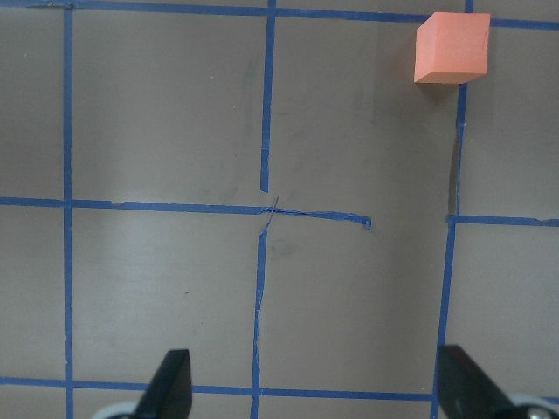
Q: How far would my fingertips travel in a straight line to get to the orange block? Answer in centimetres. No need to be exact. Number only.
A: 40
